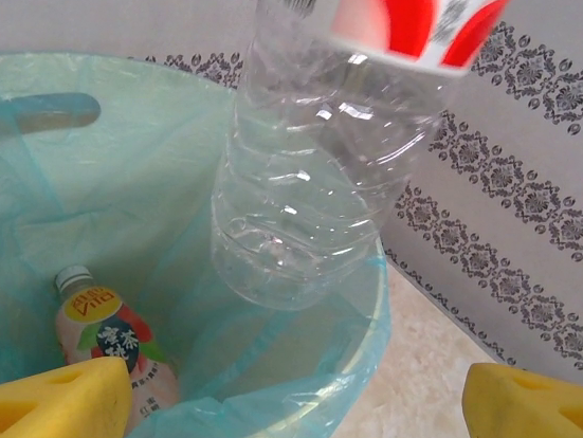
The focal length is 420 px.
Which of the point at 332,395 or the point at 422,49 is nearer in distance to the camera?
the point at 422,49

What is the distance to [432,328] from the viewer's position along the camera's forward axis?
63.1 cm

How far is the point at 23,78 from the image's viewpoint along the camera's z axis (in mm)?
259

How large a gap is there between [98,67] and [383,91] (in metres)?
0.241

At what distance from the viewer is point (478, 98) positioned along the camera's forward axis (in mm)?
601

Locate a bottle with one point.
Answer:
(311, 194)

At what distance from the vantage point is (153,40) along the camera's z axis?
42.6cm

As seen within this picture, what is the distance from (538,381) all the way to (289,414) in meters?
0.096

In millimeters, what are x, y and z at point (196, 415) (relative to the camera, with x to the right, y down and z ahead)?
(-36, 73, 153)

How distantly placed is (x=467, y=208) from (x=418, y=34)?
0.615 metres

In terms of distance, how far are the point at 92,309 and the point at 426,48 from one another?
32.7 cm

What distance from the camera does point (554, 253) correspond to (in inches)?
23.36

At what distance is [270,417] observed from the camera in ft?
0.489

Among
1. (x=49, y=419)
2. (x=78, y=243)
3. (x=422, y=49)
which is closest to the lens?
(x=49, y=419)

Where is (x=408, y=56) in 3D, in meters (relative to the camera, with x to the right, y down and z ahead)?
(0.029, -0.040, 0.104)

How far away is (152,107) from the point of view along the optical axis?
12.34 inches

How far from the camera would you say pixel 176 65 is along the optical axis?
466 millimetres

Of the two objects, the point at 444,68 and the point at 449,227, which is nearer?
the point at 444,68
